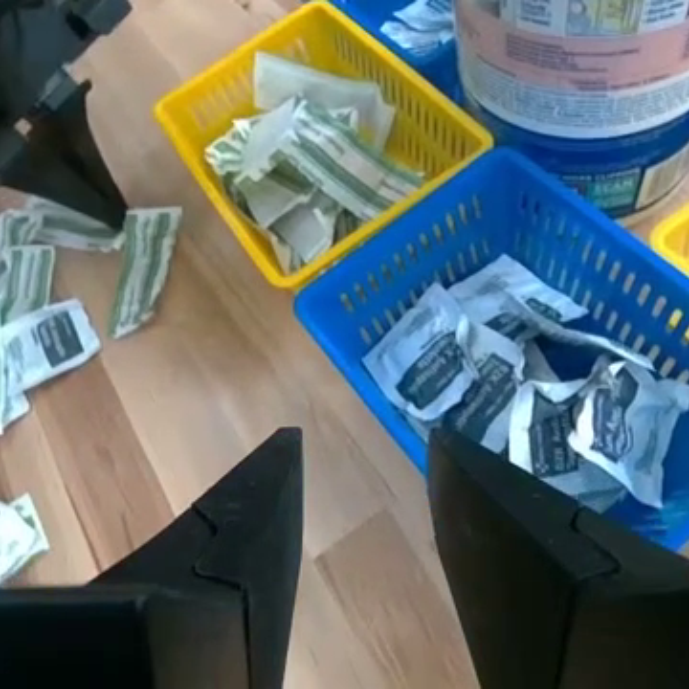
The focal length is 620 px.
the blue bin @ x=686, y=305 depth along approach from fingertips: 4.3 inches.
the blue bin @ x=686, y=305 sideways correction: Right: 4.7 inches.
